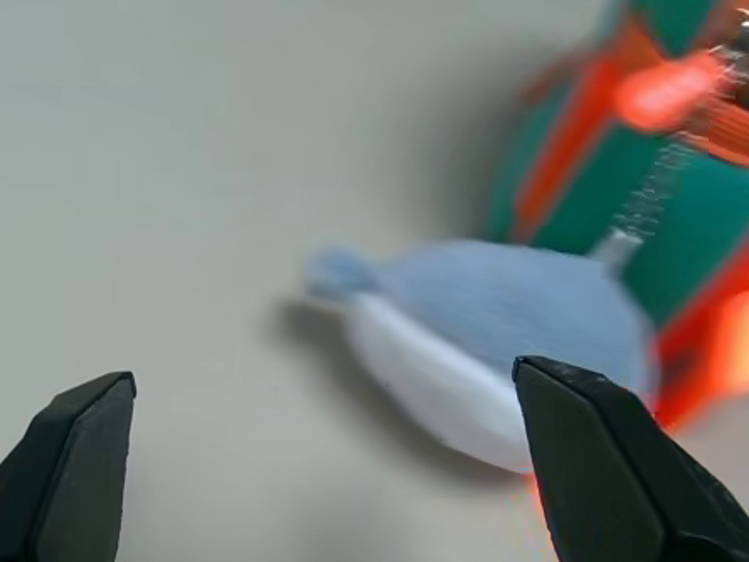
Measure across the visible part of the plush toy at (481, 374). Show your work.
True size ≈ 6.4 cm
Opposite edges: (481, 243), (481, 458)
Apparent size = 458 - 243 = 215 px
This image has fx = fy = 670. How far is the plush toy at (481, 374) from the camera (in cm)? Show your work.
Distance = focal length · true size / apparent size = 670 · 6.4 / 215 = 19.9 cm
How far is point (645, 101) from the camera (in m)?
0.179
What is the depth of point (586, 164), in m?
0.212
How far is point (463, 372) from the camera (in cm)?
17.7
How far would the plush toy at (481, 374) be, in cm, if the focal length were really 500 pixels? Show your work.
Distance = focal length · true size / apparent size = 500 · 6.4 / 215 = 14.9 cm
